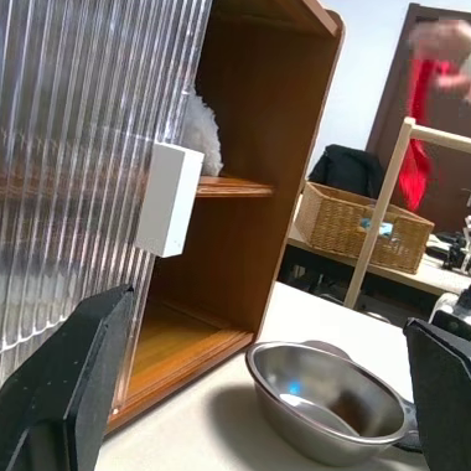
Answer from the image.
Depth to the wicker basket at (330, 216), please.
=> 1.141 m.
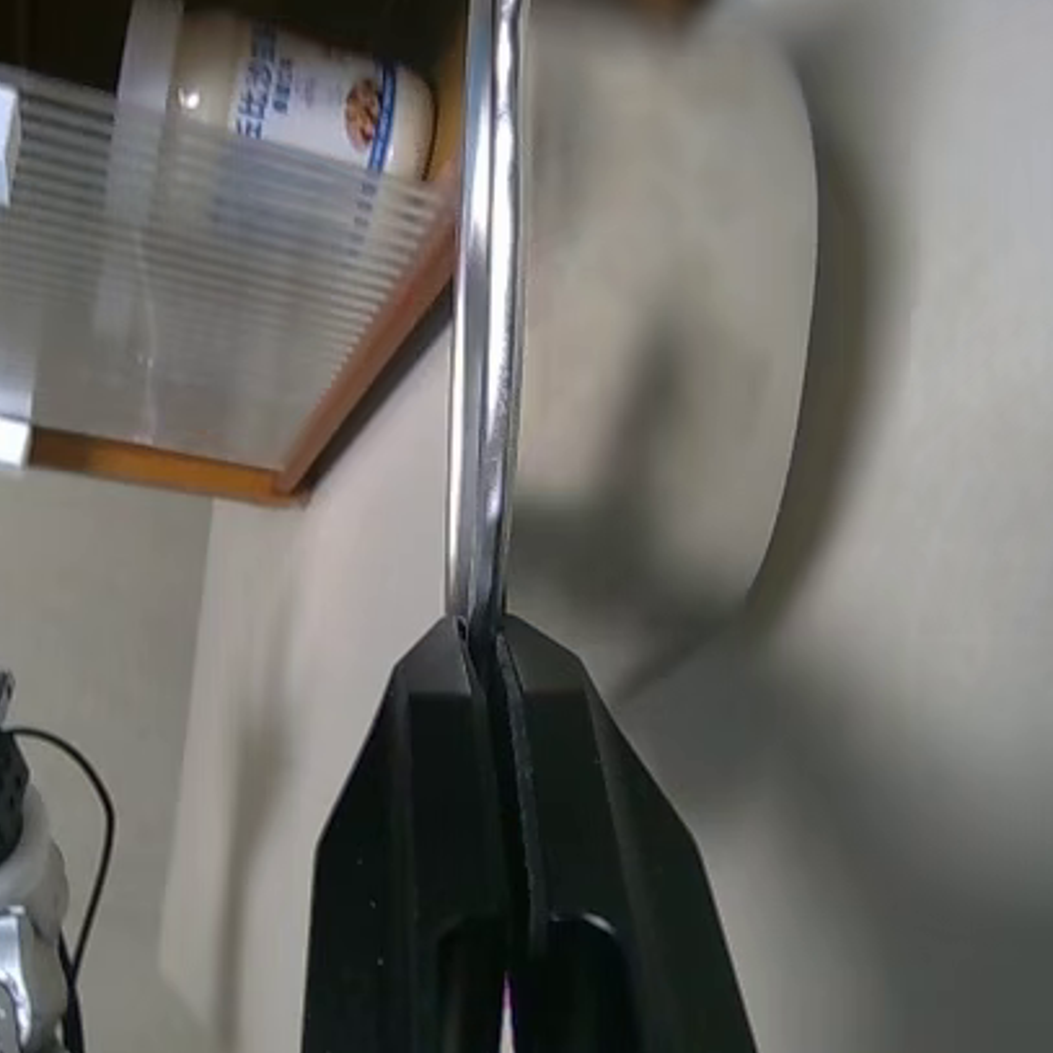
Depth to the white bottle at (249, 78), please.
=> 0.281 m.
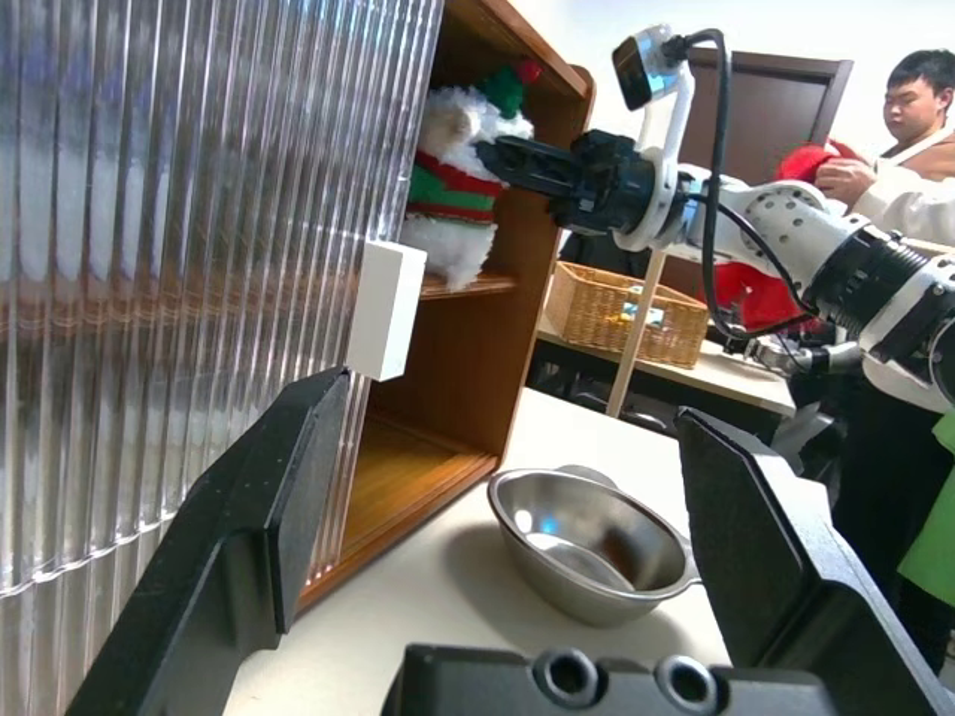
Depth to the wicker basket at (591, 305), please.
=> 1.125 m.
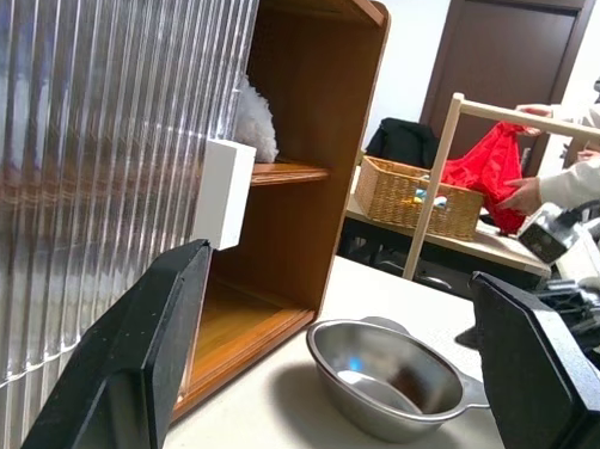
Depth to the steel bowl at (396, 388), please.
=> 0.436 m.
